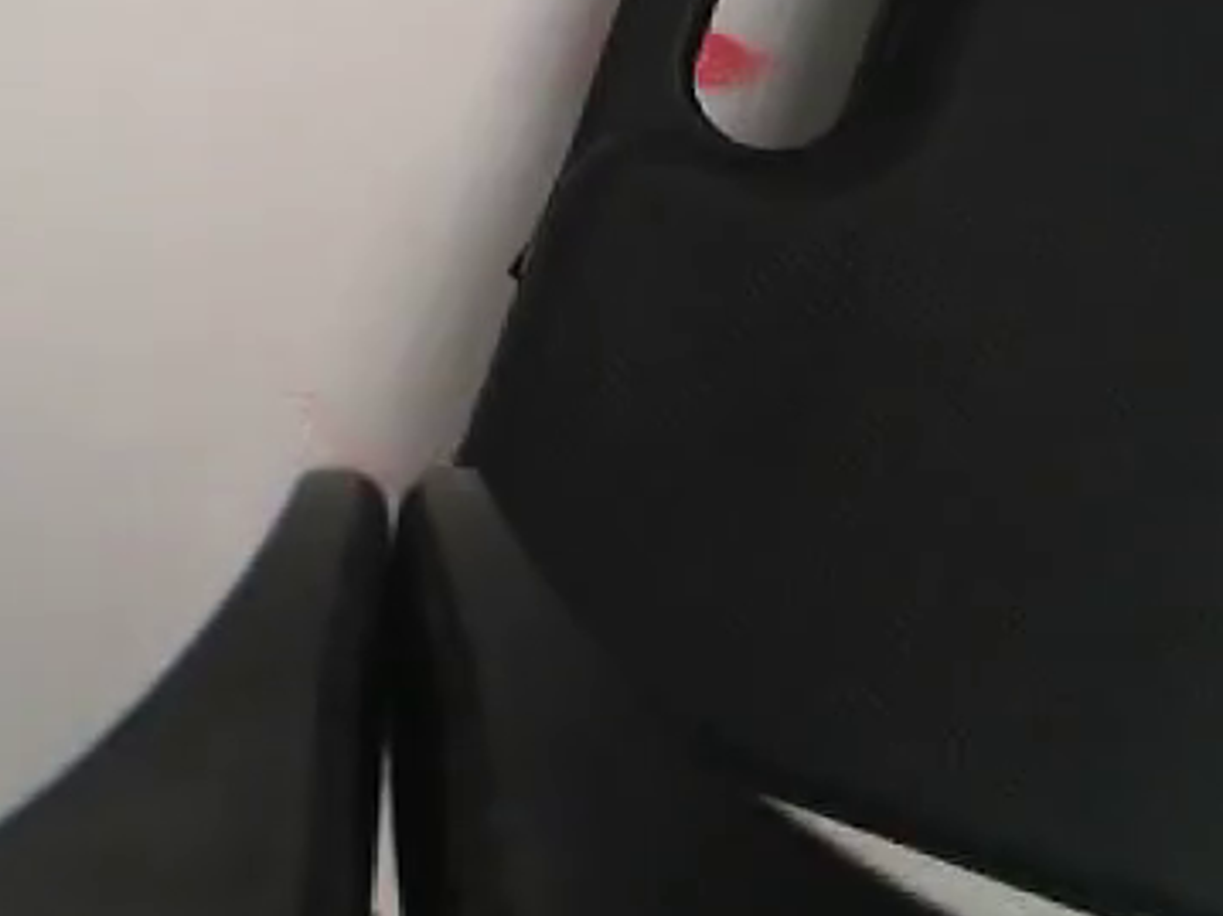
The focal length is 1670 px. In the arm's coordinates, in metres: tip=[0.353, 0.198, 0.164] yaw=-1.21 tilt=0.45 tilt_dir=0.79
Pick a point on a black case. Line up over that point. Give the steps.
Black case: at (989, 447)
Where the gripper would land: (526, 490)
Gap right in the image ≈ 0.062 m
Gap up in the image ≈ 0.009 m
Image right, in the arm's axes = (cos(yaw), sin(yaw)) = (cos(-1.21), sin(-1.21)) = (0.353, -0.936)
Image up, in the arm's axes = (-sin(yaw), cos(yaw)) = (0.936, 0.353)
Move = gap right × image right + gap up × image up = 0.062 × (0.353, -0.936) + 0.009 × (0.936, 0.353) = (0.030, -0.055) m
Target = tip + move = (0.353, 0.198) + (0.030, -0.055) = (0.383, 0.143) m
Distance to move = √(0.030² + (-0.055)²) = 0.063 m
Already lined up (within 0.02 m)? 0.063 ≥ 0.02, so no
